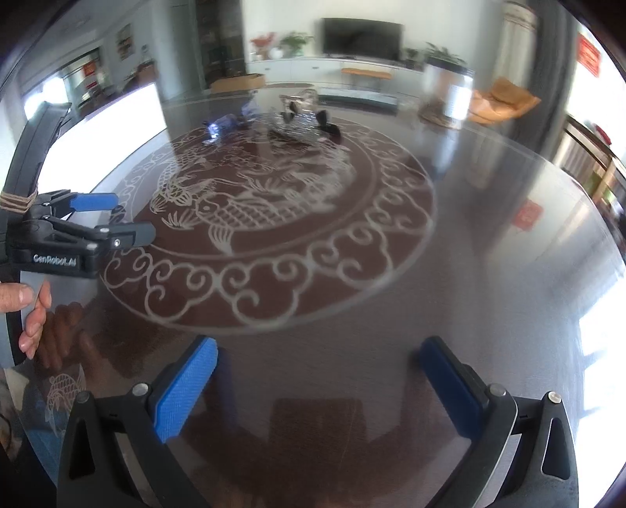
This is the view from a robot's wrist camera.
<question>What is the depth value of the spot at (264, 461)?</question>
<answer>8.2 cm</answer>
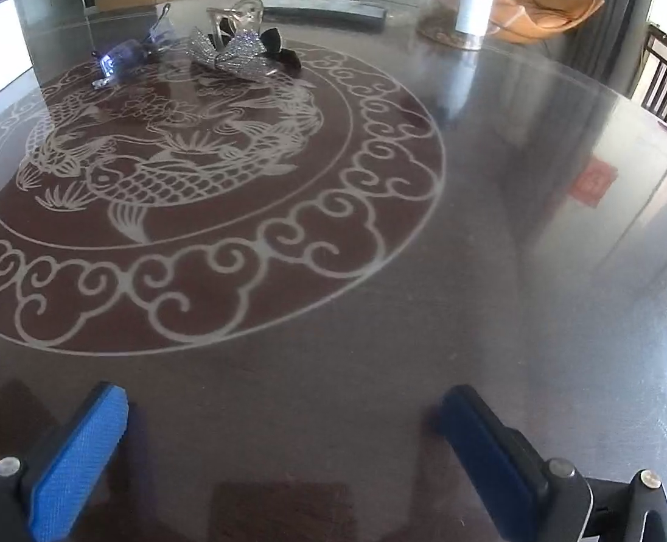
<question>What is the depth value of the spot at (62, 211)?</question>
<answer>15.3 cm</answer>
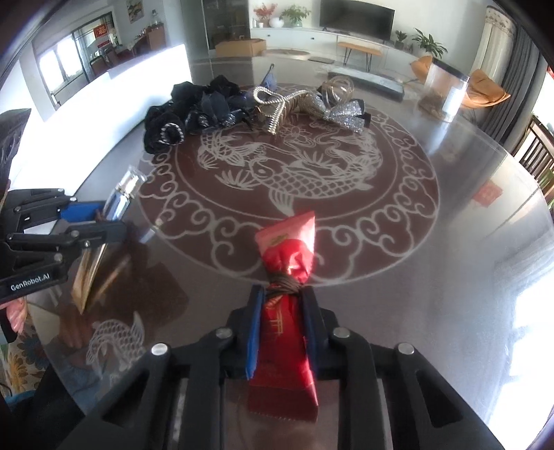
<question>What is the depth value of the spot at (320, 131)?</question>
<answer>22.7 cm</answer>
